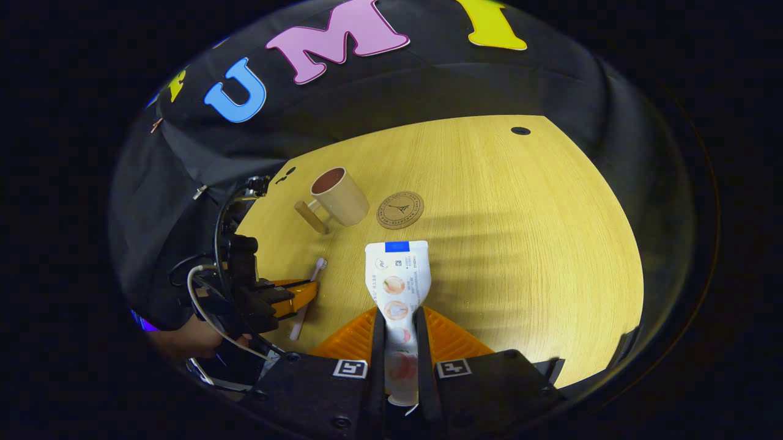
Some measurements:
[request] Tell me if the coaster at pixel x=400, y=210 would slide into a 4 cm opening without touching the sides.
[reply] Nope
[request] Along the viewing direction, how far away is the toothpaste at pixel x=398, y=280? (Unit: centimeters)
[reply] Roughly 13.4 cm
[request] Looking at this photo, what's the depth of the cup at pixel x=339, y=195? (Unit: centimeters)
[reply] Roughly 33.9 cm
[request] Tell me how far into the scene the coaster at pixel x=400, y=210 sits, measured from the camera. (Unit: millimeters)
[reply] Roughly 365 mm
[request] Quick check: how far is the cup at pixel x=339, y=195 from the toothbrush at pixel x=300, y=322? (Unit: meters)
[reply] Roughly 0.272 m
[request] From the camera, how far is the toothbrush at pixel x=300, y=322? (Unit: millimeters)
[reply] Roughly 281 mm
